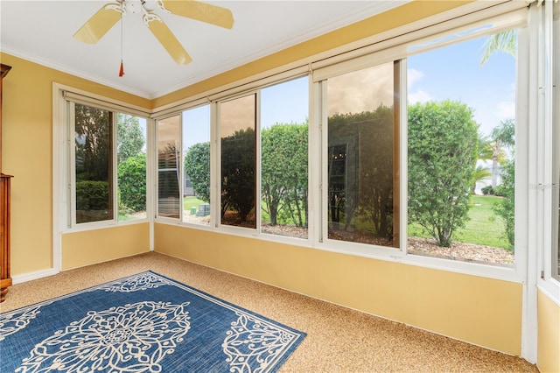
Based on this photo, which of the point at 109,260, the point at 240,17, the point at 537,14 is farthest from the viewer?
the point at 109,260

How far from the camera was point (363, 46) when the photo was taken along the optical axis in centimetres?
229

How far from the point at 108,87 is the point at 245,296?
3838 mm

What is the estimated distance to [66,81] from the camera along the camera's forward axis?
133 inches

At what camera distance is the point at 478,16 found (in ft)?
5.97

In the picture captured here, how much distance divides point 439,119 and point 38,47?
14.7 feet

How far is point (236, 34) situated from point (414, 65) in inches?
72.1

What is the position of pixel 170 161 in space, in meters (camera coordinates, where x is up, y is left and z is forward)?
(0.44, 1.94, 4.26)

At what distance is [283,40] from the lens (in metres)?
2.74

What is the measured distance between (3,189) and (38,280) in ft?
4.19

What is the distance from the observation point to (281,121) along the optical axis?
9.73ft

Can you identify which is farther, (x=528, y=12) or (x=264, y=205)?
(x=264, y=205)

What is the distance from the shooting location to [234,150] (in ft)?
11.2

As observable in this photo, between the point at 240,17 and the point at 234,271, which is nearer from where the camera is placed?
the point at 240,17

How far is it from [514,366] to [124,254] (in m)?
4.87

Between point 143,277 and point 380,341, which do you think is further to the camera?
point 143,277

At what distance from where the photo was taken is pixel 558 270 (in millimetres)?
1521

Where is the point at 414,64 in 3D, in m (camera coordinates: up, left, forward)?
(1.08, -1.19, 2.15)

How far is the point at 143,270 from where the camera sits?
3455mm

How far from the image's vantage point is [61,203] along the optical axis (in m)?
3.36

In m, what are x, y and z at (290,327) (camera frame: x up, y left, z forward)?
(-1.21, -0.09, 2.07)

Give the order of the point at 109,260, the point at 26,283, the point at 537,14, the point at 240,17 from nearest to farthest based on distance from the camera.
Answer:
the point at 537,14, the point at 240,17, the point at 26,283, the point at 109,260

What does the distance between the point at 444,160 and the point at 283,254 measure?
1877mm
